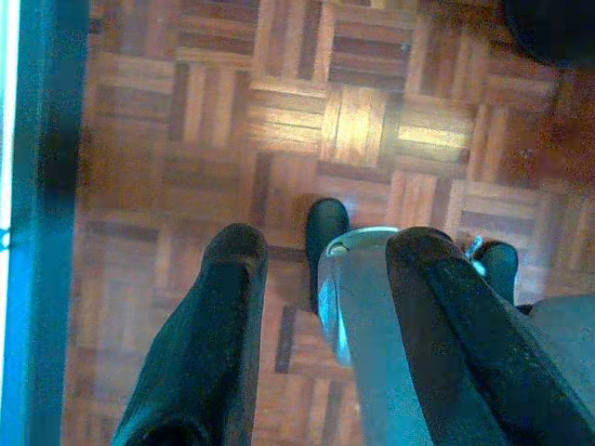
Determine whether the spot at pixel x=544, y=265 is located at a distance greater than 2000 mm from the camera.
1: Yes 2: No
2: No
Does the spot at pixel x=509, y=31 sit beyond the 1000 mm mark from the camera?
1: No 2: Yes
1: No
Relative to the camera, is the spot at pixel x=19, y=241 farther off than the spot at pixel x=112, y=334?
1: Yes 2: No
2: No
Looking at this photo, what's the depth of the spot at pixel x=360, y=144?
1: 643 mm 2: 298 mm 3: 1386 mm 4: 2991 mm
1: 643 mm
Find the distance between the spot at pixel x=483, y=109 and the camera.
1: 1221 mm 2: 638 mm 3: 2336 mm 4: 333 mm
2: 638 mm
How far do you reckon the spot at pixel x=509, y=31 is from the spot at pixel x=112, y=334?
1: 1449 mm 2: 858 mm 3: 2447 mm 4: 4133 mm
2: 858 mm
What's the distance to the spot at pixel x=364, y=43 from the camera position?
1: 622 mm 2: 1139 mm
1: 622 mm
